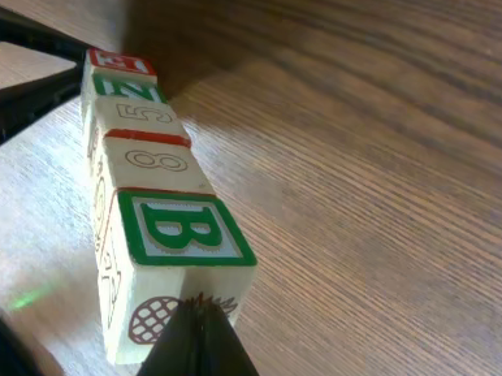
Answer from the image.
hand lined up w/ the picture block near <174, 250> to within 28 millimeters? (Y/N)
Y

